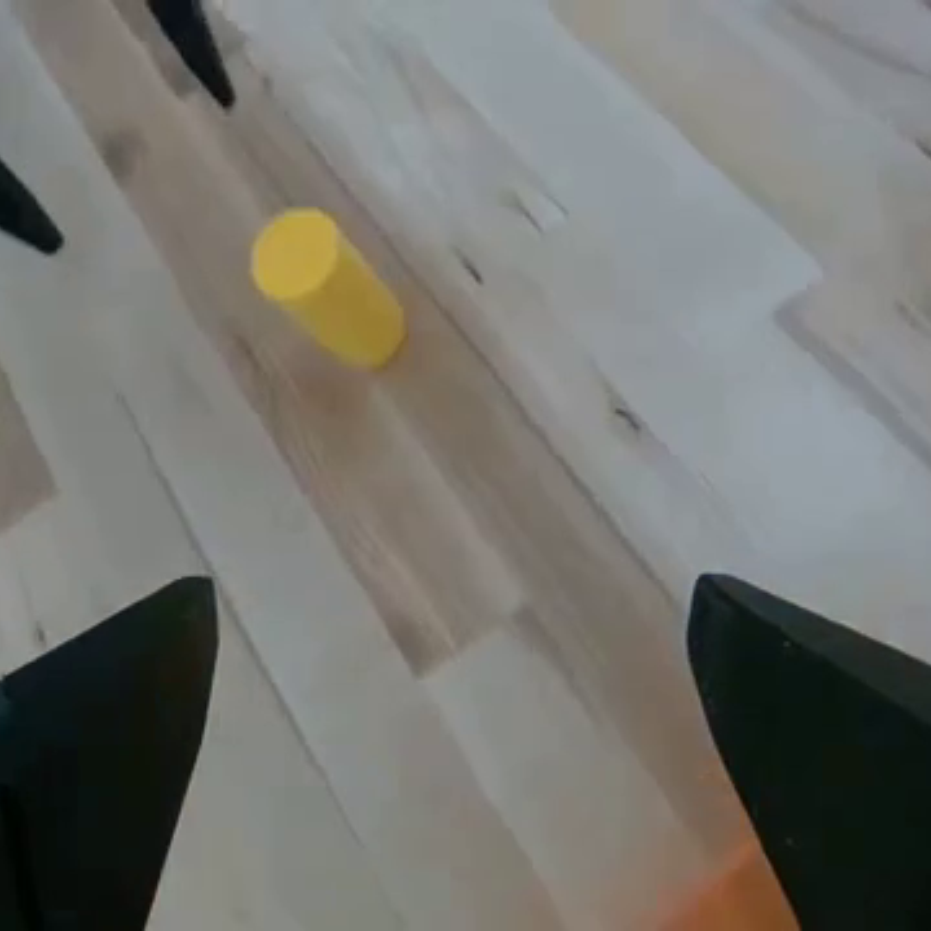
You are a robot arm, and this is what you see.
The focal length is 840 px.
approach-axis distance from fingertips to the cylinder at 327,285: 6 in
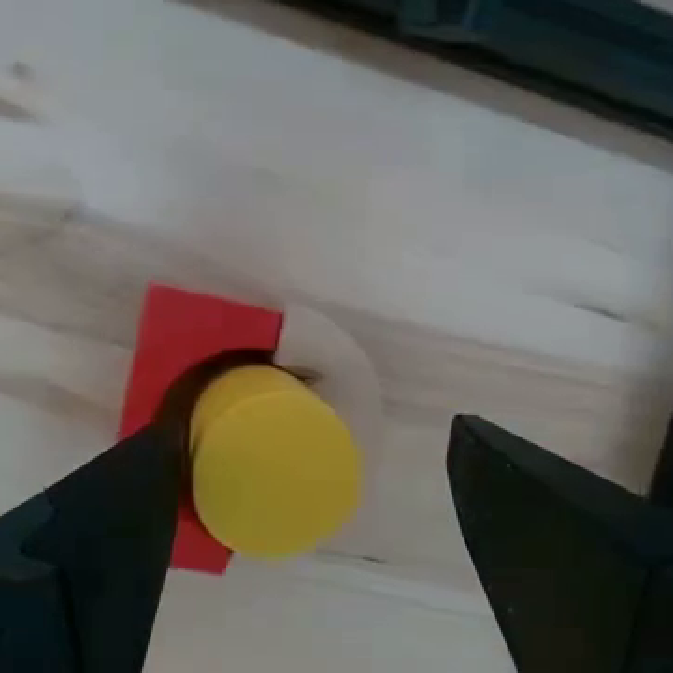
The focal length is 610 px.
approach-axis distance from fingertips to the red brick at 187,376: 1 in
